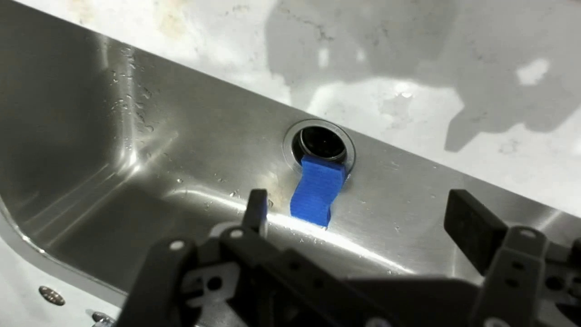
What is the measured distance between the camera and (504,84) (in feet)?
0.55

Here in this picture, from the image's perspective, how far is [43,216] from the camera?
48.7cm

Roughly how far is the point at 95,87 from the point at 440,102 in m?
0.49

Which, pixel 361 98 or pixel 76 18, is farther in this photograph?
pixel 76 18

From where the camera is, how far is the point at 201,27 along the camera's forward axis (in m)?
0.20

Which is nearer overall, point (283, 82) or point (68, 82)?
point (283, 82)

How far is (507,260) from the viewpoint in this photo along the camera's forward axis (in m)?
0.09

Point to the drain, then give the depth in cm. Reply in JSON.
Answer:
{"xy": [323, 143], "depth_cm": 51.1}

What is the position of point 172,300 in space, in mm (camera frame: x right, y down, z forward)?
(-31, 35, 85)

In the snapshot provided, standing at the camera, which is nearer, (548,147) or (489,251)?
(489,251)

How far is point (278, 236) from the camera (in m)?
0.61

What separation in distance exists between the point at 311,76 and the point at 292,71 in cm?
1.2

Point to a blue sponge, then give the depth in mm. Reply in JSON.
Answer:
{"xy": [316, 192], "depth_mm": 547}

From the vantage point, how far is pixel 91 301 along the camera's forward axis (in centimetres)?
49.5

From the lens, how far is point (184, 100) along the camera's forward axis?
52.3 centimetres

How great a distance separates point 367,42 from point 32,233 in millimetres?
540

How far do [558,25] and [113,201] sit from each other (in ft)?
1.99

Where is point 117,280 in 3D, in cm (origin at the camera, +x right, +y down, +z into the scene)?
(-26.3, 17.4, 49.8)

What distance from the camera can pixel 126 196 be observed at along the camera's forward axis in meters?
0.58
